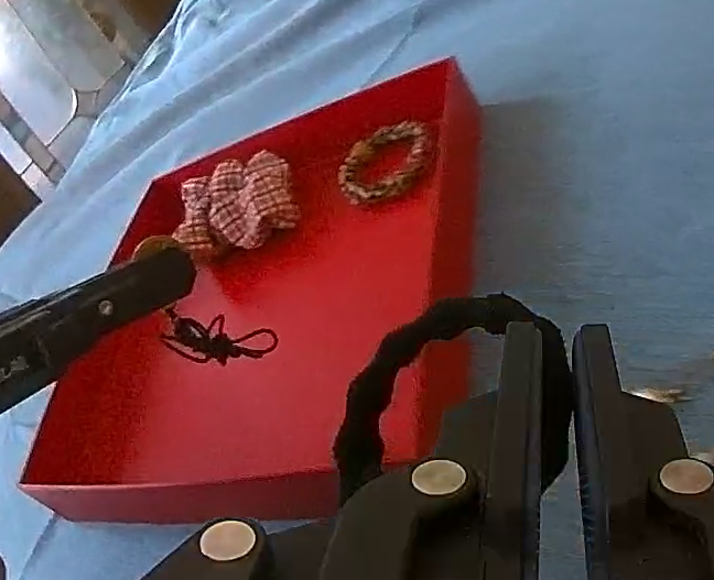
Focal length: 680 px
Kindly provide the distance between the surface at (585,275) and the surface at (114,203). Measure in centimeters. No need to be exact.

44

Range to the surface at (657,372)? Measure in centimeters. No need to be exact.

21

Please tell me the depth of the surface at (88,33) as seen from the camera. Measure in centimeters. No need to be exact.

109

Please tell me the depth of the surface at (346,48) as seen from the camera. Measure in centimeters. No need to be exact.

51

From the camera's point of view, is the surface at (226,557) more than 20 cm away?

no

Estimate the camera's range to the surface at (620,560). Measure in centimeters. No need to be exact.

7

